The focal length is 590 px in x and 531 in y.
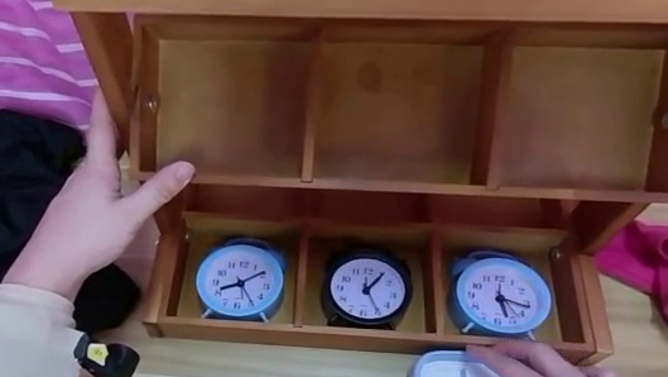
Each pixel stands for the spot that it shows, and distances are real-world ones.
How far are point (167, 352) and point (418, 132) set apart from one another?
1.074 ft

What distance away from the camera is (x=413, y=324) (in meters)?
0.585

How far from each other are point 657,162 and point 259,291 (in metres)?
0.346

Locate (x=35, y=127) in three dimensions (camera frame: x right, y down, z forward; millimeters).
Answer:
(-329, -77, 627)

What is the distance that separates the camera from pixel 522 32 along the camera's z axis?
0.435 m

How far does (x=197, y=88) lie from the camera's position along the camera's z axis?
469 mm

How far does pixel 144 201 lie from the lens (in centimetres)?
40.7

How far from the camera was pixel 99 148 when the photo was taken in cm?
41.9

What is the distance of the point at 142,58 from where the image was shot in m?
0.435

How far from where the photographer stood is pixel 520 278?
0.594 m

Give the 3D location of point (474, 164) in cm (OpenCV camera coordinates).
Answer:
(10.6, -1.9, 48.0)

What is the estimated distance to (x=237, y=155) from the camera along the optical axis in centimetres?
47.6

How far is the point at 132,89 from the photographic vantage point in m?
0.422

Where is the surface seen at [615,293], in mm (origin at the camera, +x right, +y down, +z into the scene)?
(284, 121, 634)

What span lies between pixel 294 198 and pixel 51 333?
1.136 feet
